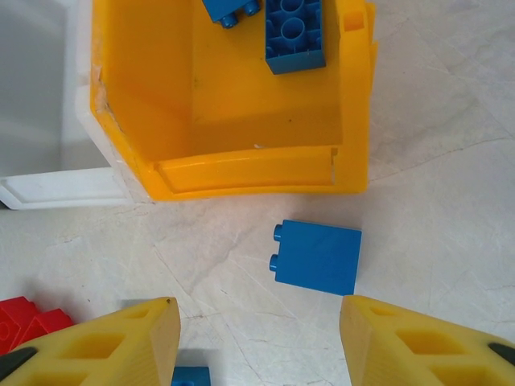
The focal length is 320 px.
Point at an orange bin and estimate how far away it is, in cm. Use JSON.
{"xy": [190, 104], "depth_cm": 20.8}
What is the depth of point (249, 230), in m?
0.20
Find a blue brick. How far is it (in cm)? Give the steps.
Position in the image: (317, 259)
Edges: (278, 252), (358, 264)
Size in the image = sqrt((358 - 278)**2 + (264 - 252)**2) = 81 px
Actual size ~ 3.8 cm
Distance = focal length * actual size / size in the image = 320 * 3.8 / 81 = 15.0 cm
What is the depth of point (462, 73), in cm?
16.7
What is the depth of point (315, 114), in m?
0.19
